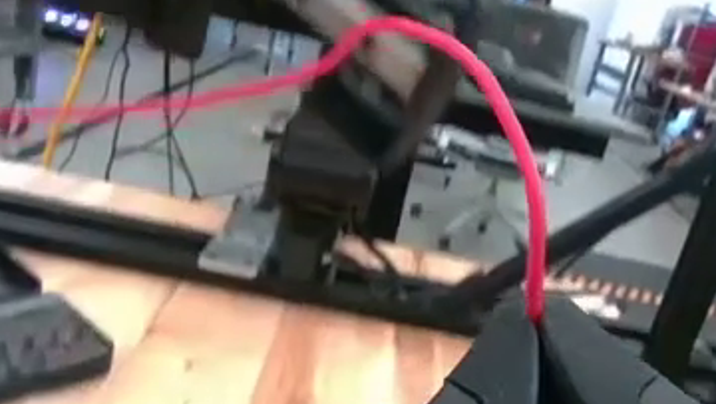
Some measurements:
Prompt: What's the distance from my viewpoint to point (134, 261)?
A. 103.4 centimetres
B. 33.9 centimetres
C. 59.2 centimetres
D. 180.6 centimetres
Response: C. 59.2 centimetres

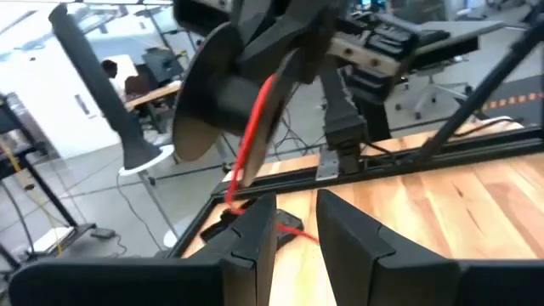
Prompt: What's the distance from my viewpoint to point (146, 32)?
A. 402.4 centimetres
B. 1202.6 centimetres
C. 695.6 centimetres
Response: A. 402.4 centimetres

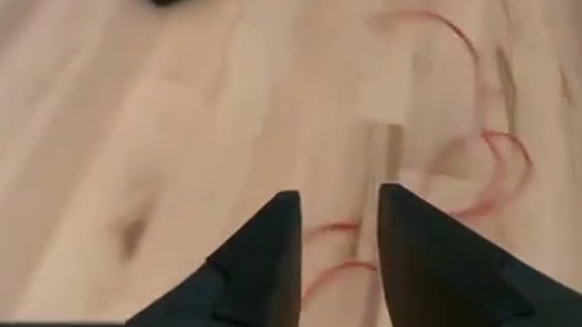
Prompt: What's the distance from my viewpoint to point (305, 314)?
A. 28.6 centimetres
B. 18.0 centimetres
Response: A. 28.6 centimetres

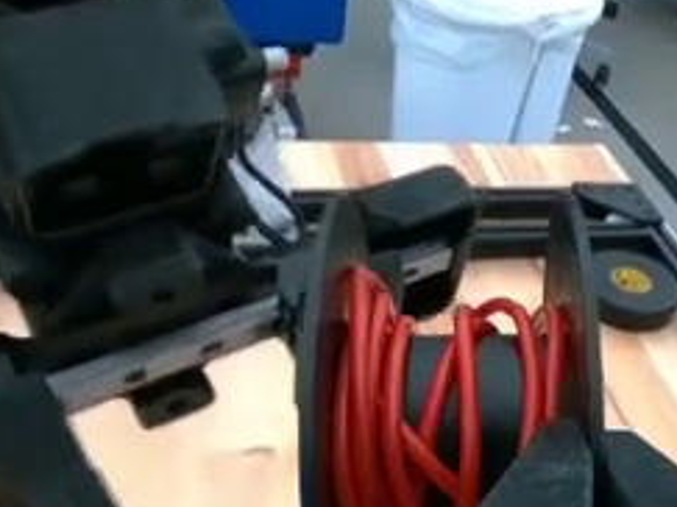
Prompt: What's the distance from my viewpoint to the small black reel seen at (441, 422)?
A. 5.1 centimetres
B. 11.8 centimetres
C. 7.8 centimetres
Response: B. 11.8 centimetres

